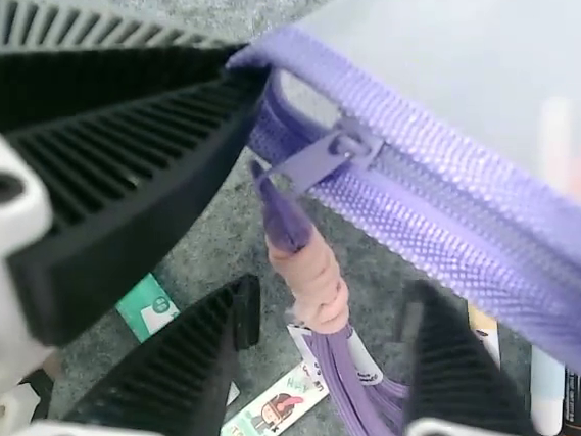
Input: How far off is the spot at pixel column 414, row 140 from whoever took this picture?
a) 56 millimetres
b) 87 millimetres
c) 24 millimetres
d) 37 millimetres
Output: b)
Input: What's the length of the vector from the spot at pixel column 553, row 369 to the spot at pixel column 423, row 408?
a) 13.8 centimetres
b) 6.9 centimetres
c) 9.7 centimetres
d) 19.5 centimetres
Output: a)
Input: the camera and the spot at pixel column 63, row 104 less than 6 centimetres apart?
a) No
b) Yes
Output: a)
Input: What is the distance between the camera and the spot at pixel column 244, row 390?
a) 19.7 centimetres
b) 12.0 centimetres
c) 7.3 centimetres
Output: a)
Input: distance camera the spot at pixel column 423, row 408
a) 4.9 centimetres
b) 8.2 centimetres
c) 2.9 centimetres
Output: b)
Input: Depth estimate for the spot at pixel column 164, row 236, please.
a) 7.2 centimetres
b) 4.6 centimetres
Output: a)
